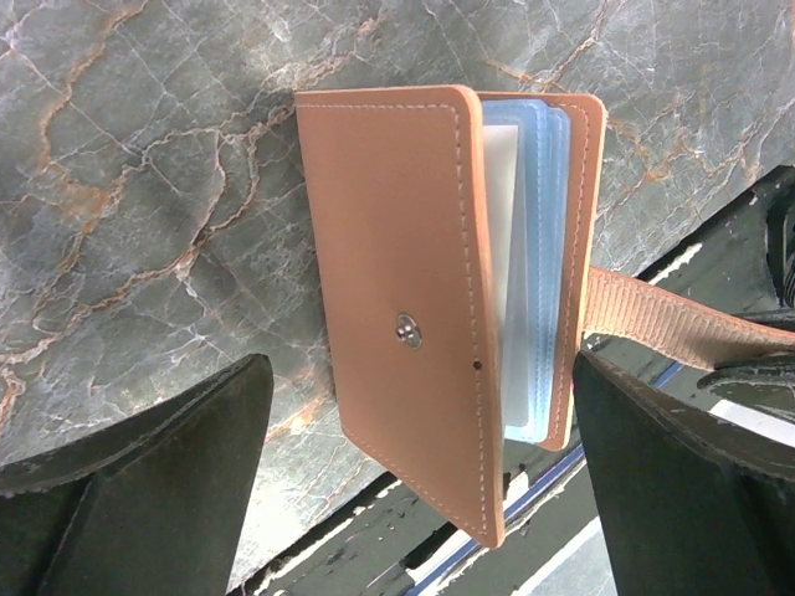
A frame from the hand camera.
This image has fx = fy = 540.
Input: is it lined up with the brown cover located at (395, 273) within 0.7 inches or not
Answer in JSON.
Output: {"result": false}
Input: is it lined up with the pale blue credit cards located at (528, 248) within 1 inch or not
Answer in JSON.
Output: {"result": false}
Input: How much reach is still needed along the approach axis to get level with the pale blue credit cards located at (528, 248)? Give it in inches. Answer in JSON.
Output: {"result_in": 0.4}
